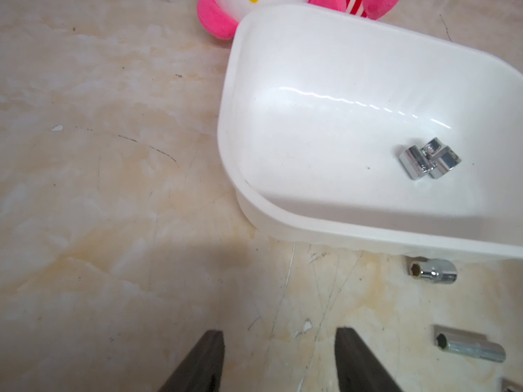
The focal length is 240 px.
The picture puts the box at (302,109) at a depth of 8.7 inches.
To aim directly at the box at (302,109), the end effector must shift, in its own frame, up.
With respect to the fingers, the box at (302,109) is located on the right.
